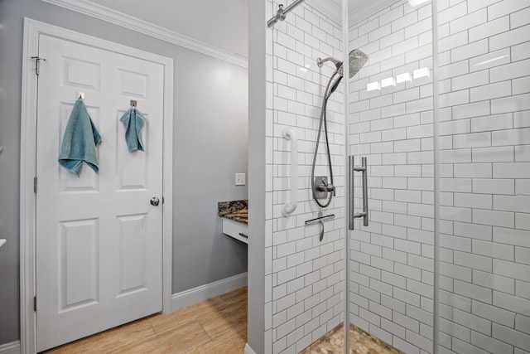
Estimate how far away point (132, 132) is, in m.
1.705
